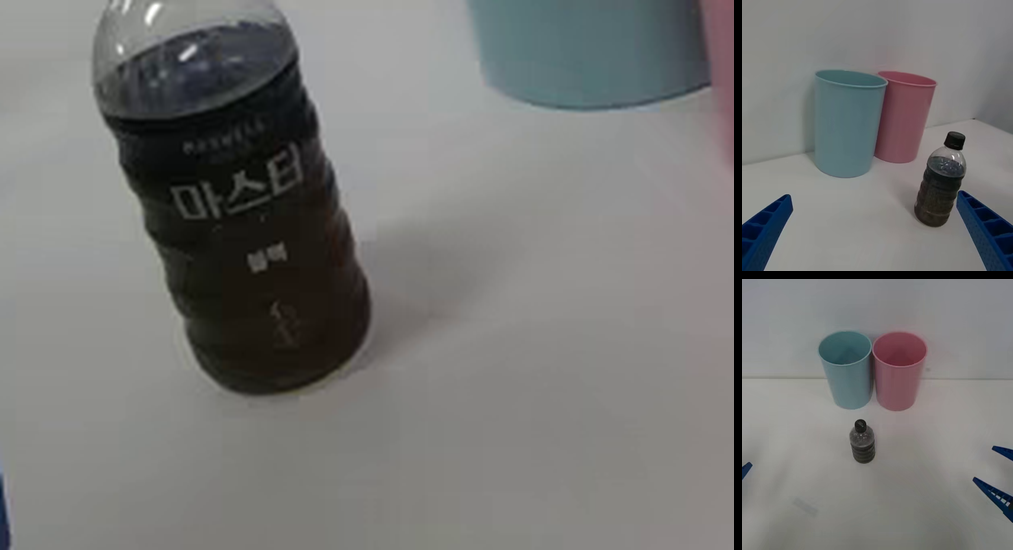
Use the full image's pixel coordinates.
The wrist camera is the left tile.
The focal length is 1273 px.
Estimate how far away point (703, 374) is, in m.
0.423
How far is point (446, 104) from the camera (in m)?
0.628
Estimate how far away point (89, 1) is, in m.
0.863
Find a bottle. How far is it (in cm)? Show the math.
Location: (240, 162)
Edge pixels: (120, 165), (310, 102)
Span in pixels = sqrt((310 - 120)^2 + (165 - 102)^2) = 200 px
Real span ≈ 6.6 cm
Depth = focal length * real span / span in pixels = 1273 * 6.6 / 200 = 42.0 cm
